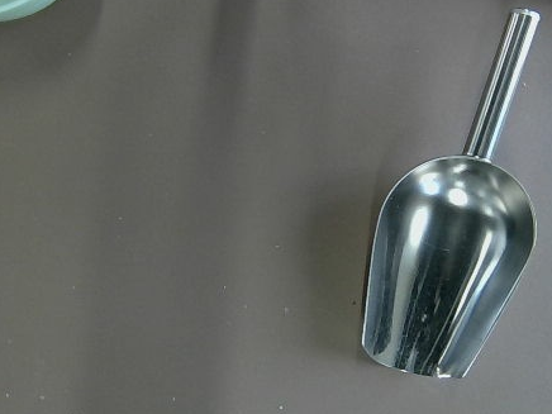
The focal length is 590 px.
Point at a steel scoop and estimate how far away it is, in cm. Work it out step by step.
Location: (453, 236)
Endpoints: (417, 168), (535, 224)
Size in the image = sqrt((535 - 417)**2 + (224 - 168)**2) = 131 px
Real size ~ 8.0 cm
Distance = focal length * real size / size in the image = 590 * 8.0 / 131 = 36.0 cm
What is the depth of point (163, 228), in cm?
39.0
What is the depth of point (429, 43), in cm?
40.5
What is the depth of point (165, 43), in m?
0.40
